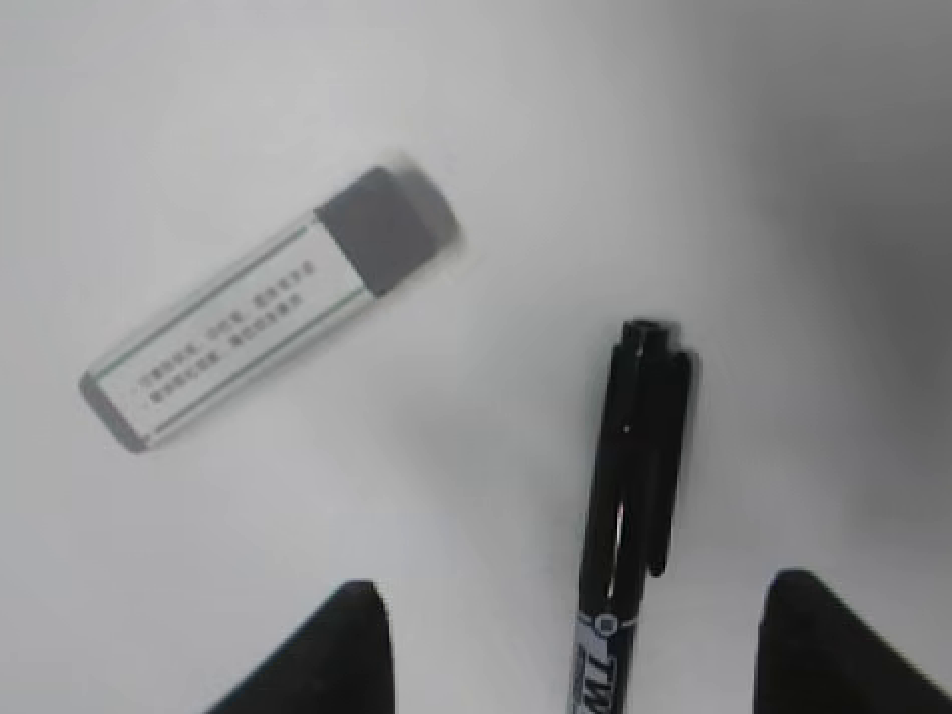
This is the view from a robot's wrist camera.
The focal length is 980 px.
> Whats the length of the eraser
2.4 in
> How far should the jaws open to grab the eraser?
0.6 in
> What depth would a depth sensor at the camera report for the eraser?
5.8 in
